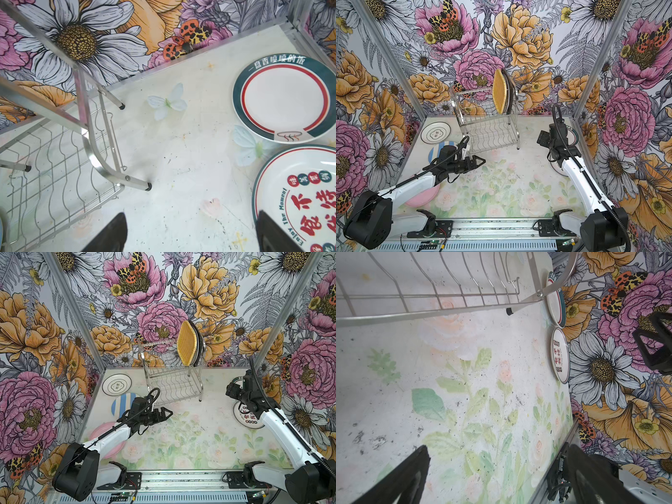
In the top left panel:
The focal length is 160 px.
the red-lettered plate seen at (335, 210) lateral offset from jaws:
8.9 inches to the right
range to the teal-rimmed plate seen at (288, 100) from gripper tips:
13.4 inches
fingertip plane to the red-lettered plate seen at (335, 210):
4.5 inches
